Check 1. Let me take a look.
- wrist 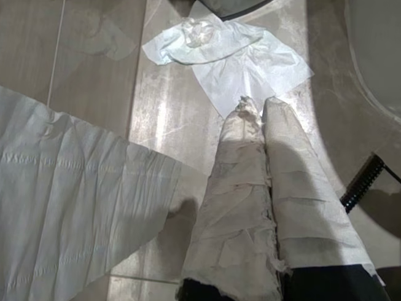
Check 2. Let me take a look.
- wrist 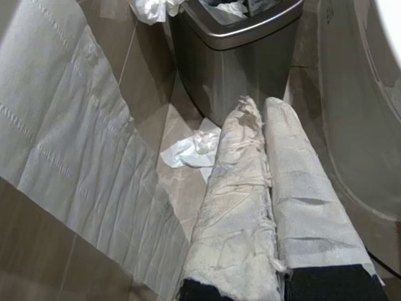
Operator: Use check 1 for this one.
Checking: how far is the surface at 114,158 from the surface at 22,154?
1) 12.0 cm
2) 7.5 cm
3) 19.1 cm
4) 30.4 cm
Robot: 1
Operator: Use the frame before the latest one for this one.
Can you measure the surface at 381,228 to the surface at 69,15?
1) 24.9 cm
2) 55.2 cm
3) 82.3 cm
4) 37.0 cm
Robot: 2
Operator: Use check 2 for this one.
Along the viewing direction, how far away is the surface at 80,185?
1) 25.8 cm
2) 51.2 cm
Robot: 1
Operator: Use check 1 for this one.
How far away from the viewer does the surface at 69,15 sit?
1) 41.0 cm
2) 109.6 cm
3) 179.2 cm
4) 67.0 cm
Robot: 1
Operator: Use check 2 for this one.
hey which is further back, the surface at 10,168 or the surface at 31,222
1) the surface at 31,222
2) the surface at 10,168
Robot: 1
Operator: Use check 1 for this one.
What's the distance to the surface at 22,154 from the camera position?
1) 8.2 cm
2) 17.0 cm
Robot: 2
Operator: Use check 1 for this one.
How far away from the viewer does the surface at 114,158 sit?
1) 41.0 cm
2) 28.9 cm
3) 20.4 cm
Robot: 2
